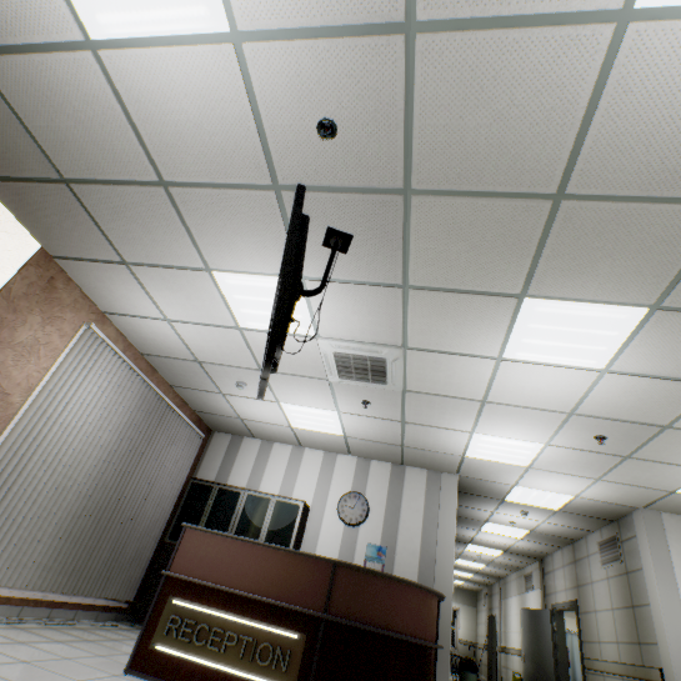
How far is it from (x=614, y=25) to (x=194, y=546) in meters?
5.06

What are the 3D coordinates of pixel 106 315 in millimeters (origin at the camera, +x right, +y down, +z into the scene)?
(-3127, -348, 5356)

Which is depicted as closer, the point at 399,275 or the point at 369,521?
the point at 399,275

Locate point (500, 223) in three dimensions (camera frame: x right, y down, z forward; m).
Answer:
(1.17, -0.86, 2.87)

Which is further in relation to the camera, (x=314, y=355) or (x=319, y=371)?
(x=319, y=371)

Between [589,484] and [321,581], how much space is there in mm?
4924

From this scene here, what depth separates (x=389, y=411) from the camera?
590 centimetres

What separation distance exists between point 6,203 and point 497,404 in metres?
5.79

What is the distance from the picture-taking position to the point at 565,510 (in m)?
7.78

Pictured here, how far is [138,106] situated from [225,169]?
2.25 ft

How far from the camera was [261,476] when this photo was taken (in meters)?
7.90

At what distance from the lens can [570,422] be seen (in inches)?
198

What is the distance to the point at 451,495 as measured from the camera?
728 centimetres

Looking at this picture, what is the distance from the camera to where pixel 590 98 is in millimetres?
2112

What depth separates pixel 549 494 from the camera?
725 centimetres

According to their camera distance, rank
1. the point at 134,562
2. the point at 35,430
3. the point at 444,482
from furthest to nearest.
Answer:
1. the point at 444,482
2. the point at 134,562
3. the point at 35,430

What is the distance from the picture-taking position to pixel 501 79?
2117mm

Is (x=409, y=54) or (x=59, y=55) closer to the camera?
(x=409, y=54)

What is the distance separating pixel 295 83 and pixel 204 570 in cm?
425

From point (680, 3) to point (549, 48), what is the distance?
0.53 meters

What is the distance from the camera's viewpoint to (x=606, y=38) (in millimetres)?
1878

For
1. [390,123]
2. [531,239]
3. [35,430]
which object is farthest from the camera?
[35,430]

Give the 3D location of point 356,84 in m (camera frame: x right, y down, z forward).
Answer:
(0.10, -1.52, 2.30)
